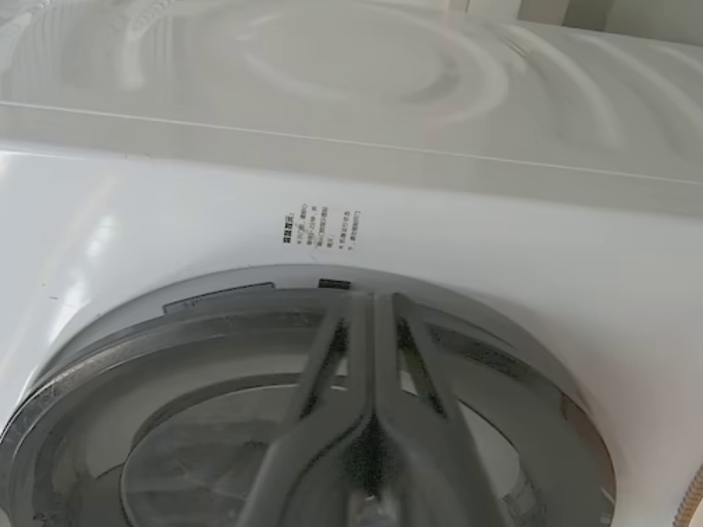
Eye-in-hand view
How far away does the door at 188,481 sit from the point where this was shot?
54.6cm

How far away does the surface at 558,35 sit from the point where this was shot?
76.1cm

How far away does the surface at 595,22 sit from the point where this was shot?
112.2cm

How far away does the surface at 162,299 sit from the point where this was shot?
43.3cm

